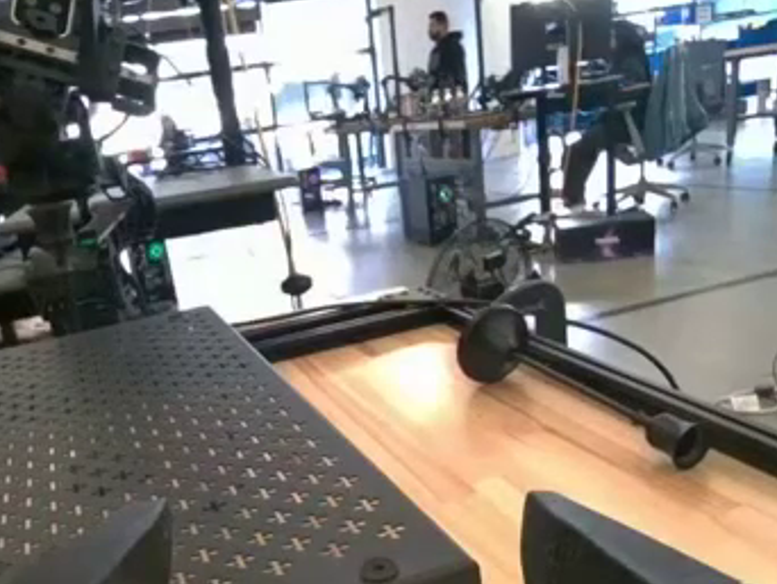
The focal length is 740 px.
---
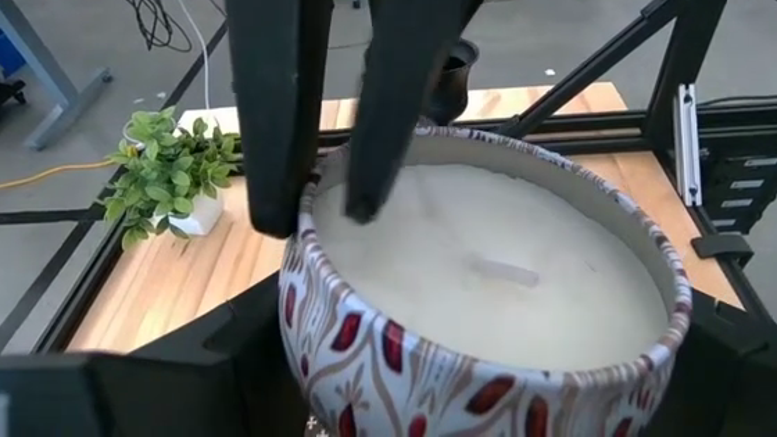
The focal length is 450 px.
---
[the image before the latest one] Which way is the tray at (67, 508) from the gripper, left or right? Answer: Left
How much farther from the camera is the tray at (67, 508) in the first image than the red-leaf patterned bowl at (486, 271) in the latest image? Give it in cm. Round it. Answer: 15 cm
